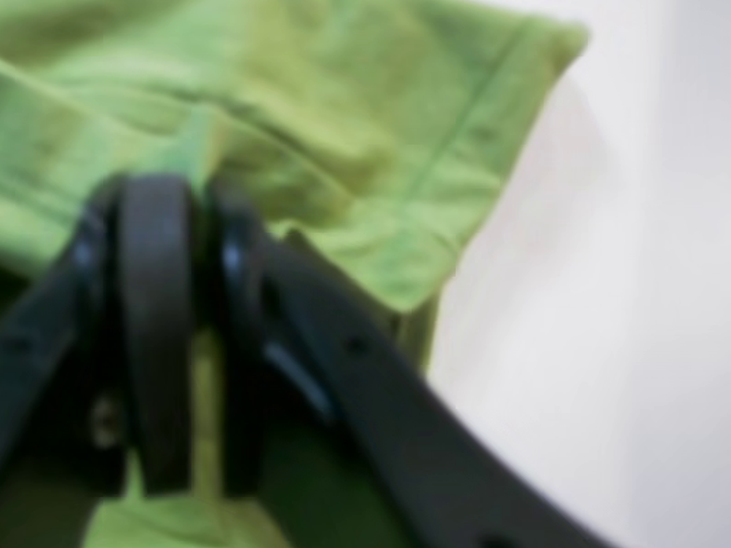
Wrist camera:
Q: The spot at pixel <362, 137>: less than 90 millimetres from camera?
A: nope
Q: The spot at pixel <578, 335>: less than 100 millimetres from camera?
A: nope
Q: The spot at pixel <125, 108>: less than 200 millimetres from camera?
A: yep
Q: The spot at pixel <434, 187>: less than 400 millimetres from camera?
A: yep
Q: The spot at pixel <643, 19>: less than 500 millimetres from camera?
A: yep
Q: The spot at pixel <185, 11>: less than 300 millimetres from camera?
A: yep
